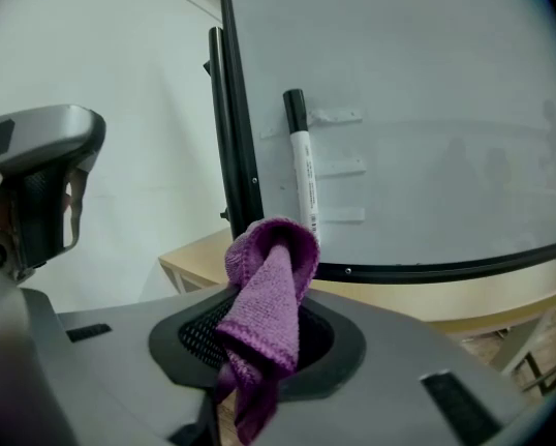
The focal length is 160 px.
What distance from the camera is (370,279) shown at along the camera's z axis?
0.463ft

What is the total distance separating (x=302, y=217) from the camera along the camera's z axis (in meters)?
0.138

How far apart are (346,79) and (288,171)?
9.7 cm

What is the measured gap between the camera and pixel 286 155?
13.5 centimetres

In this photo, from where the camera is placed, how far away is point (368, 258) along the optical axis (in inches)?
5.30

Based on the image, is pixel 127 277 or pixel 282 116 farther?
pixel 127 277

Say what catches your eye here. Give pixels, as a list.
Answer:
- cloth (269,301)

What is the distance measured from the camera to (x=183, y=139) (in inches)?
18.78

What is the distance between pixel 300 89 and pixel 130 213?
51.3 centimetres

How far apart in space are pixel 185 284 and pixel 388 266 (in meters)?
0.511

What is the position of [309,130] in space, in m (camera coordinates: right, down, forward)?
(0.029, -0.079, 0.122)

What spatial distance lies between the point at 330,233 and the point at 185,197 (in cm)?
54.3

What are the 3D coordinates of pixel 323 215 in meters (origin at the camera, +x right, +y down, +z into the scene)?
(0.041, -0.006, 0.139)

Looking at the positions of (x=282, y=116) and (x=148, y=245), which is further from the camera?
(x=148, y=245)

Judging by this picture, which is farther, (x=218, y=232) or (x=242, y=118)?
(x=218, y=232)

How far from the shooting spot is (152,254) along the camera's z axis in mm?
404

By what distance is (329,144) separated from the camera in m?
0.120

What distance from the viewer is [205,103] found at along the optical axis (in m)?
0.542
